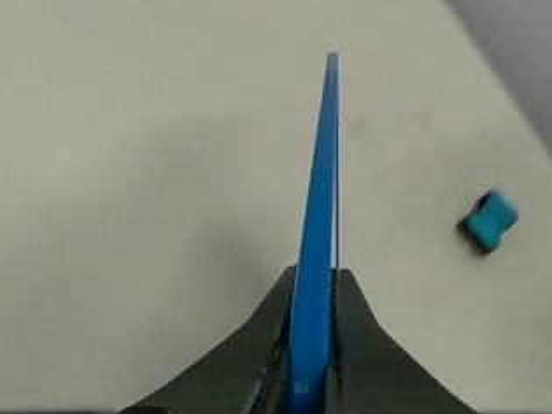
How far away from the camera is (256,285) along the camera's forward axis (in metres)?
0.471

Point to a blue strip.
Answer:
(323, 178)

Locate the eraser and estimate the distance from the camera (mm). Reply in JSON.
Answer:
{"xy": [493, 223], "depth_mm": 606}

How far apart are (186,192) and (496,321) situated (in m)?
0.288

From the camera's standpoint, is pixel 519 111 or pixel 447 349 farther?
pixel 519 111

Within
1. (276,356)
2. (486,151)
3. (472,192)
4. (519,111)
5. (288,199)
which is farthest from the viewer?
(519,111)

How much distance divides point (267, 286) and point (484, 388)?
199 millimetres

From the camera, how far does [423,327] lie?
52.9cm

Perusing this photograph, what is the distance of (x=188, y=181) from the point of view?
48.6cm

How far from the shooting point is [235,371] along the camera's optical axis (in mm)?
91

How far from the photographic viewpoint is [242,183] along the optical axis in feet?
1.675

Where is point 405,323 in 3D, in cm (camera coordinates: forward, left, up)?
(52.1, -10.0, -8.9)

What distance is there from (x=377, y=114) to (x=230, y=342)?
550mm

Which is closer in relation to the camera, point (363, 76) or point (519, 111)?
point (363, 76)

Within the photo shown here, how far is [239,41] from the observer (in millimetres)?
586

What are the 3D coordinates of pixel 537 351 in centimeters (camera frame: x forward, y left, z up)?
(58.3, -22.9, -12.7)

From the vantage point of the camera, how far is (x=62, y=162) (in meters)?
0.444

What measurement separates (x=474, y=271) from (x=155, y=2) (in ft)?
1.144

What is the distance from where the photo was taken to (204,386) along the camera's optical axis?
0.086m
